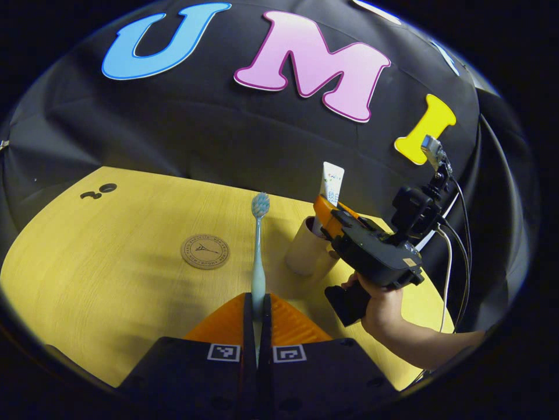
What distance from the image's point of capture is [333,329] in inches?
9.28

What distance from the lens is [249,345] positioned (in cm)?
6.9

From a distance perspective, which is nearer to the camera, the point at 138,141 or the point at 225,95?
the point at 225,95

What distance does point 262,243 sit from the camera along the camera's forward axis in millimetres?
383

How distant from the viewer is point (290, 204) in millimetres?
573

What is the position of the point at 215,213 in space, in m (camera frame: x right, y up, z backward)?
(-0.151, -0.010, -0.420)

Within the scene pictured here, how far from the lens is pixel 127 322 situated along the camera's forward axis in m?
0.135

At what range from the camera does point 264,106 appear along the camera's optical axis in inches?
14.81

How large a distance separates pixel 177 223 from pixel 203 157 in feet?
0.754

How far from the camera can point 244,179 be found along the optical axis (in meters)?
0.538

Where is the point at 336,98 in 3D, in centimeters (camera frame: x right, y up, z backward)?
(15.0, 31.1, -37.3)

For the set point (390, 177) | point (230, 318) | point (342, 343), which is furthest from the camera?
point (390, 177)

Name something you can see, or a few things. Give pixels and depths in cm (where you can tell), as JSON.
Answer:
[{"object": "wooden desktop", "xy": [109, 257], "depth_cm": 20.4}, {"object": "round brown coaster", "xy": [204, 251], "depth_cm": 30.8}, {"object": "beige cup", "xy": [302, 252], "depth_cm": 31.3}, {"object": "white toothpaste tube", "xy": [330, 184], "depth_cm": 29.0}, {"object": "light blue toothbrush", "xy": [258, 245]}]

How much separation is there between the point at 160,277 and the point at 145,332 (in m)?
0.105

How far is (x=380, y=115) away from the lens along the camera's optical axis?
1.330ft

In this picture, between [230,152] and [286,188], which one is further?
[286,188]

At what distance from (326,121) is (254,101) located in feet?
0.617

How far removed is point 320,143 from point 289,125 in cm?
10.1
